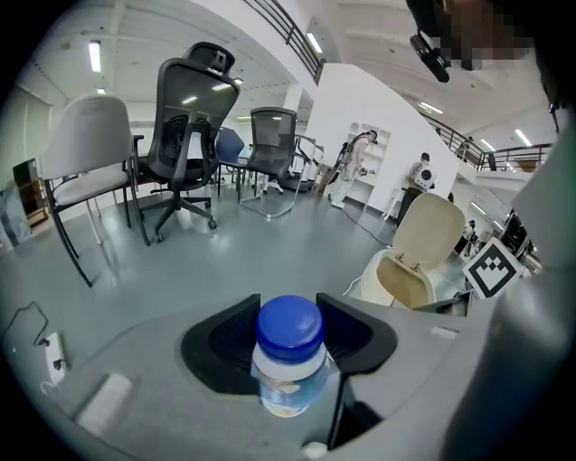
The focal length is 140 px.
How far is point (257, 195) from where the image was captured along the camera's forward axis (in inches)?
73.10

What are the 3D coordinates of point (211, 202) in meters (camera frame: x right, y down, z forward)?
(-0.846, -0.306, 1.371)

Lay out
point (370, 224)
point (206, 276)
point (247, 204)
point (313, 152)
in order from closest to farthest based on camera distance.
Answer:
point (206, 276)
point (247, 204)
point (370, 224)
point (313, 152)

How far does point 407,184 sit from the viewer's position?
2.476 meters

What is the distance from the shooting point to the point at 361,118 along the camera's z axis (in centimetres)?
246.4

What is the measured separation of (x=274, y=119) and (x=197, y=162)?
74.0 cm

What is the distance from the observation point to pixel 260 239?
1.015 meters

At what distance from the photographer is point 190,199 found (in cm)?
100.8

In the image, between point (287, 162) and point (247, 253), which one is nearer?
point (247, 253)

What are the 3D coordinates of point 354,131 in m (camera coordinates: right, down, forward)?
(1.601, -2.350, 2.631)

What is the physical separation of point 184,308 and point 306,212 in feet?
5.209

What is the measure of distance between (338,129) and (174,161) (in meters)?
3.617

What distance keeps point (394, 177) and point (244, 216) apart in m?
3.415

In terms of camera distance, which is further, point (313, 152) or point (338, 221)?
point (313, 152)

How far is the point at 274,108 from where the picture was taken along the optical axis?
88.9 cm

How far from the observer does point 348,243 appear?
1.294 meters

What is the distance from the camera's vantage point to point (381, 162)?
8.690 ft

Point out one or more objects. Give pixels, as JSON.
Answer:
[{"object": "smooth blue cap", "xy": [288, 327]}]
